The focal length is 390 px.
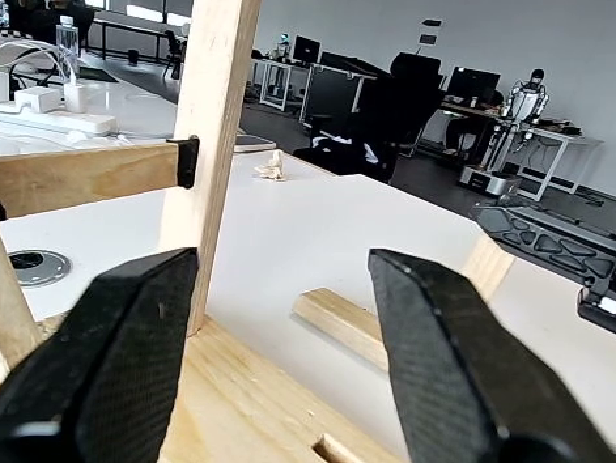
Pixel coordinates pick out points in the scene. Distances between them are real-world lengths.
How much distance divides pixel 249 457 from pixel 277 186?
1.627 feet

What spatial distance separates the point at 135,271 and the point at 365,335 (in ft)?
0.827

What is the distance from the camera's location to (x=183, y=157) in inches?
8.68

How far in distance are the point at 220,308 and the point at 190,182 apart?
0.133m

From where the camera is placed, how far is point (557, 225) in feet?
0.765

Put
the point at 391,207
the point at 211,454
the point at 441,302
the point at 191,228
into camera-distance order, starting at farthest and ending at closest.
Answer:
the point at 391,207, the point at 191,228, the point at 211,454, the point at 441,302

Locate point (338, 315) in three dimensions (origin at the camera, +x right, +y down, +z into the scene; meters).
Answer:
(0.023, 0.067, 0.316)

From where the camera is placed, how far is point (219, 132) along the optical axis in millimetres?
224

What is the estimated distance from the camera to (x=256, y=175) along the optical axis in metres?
0.679

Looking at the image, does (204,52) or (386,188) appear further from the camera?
(386,188)

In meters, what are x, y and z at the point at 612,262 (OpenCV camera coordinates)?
(0.161, 0.016, 0.222)

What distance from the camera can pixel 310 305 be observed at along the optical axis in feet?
1.062

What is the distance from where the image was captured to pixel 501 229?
0.246 metres

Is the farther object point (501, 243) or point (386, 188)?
point (386, 188)

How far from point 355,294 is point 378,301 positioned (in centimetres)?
29.8

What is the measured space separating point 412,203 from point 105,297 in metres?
0.678

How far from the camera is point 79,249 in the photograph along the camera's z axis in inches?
14.07

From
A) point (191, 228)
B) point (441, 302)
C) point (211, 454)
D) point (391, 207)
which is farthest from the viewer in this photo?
point (391, 207)

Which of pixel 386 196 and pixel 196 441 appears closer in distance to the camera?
pixel 196 441

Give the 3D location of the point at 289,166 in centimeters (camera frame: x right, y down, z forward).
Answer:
(-3.6, -12.6, 76.9)

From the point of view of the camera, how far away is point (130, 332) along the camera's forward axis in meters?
0.061

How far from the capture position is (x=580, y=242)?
229mm

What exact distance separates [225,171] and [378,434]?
187 mm
